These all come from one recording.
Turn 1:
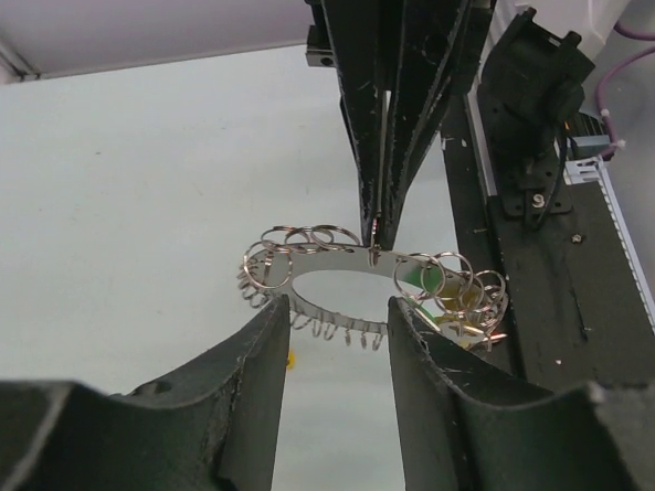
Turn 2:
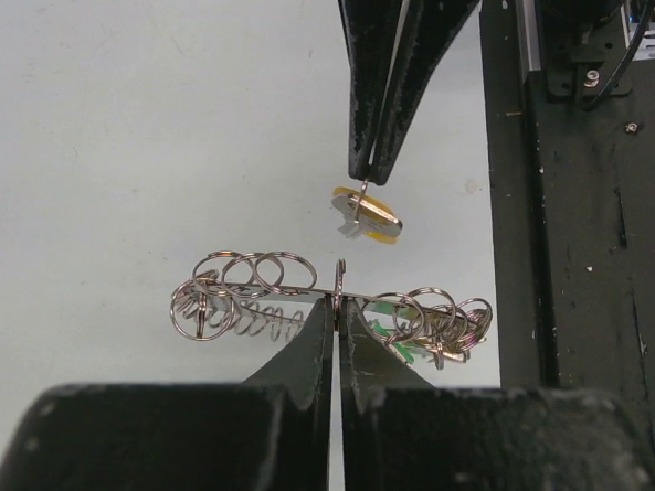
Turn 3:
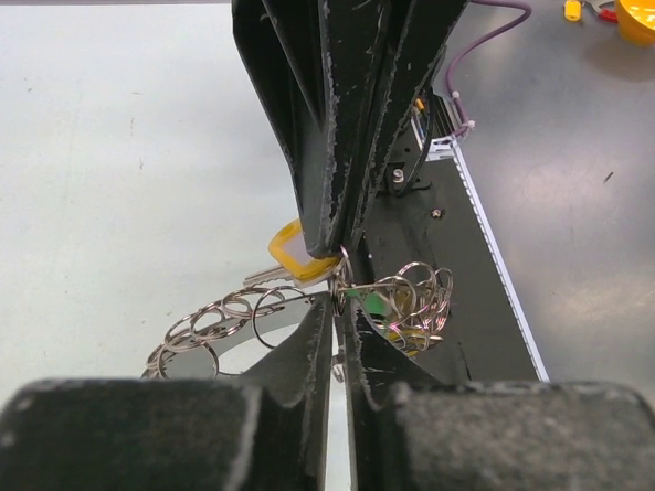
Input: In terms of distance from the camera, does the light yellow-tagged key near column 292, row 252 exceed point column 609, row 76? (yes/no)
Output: No
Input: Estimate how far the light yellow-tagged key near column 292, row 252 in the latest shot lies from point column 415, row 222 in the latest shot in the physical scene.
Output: The direct distance between point column 415, row 222 in the latest shot and the light yellow-tagged key near column 292, row 252 in the latest shot works out to 11.3 inches.
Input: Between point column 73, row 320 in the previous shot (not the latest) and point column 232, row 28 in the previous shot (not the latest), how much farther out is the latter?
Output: The difference in camera distance, point column 232, row 28 in the previous shot (not the latest) minus point column 73, row 320 in the previous shot (not the latest), is 2.3 inches.
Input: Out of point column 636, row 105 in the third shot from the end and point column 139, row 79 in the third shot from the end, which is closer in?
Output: Weighing point column 636, row 105 in the third shot from the end against point column 139, row 79 in the third shot from the end for camera distance, the nearer is point column 636, row 105 in the third shot from the end.
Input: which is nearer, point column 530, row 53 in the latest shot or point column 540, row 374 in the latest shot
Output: Of point column 530, row 53 in the latest shot and point column 540, row 374 in the latest shot, nearest the camera position is point column 540, row 374 in the latest shot.
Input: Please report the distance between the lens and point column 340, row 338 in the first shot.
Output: The distance from the camera to point column 340, row 338 in the first shot is 16.8 inches.
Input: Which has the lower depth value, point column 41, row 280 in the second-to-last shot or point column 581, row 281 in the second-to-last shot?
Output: Of point column 581, row 281 in the second-to-last shot and point column 41, row 280 in the second-to-last shot, the one nearer the lens is point column 581, row 281 in the second-to-last shot.
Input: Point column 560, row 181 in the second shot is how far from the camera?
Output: Relative to the camera, point column 560, row 181 in the second shot sits at a depth of 14.1 inches.
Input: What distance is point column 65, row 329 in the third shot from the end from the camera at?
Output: The distance from the camera to point column 65, row 329 in the third shot from the end is 19.0 inches.
